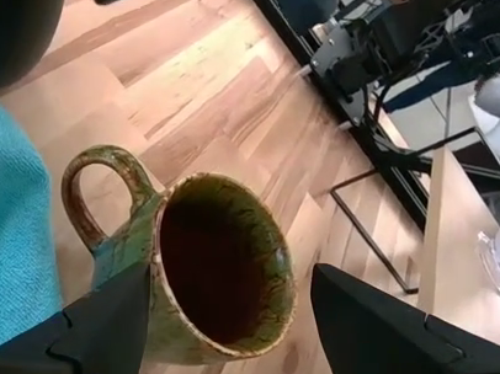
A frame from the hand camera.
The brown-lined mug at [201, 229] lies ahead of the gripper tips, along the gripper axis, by 0.15 meters.
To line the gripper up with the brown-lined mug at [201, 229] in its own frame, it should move 0.01 meters left and 0.05 meters down.
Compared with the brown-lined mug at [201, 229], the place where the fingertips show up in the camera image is lower.
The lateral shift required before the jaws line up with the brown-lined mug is 0.01 meters left.
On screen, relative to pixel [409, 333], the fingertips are higher.
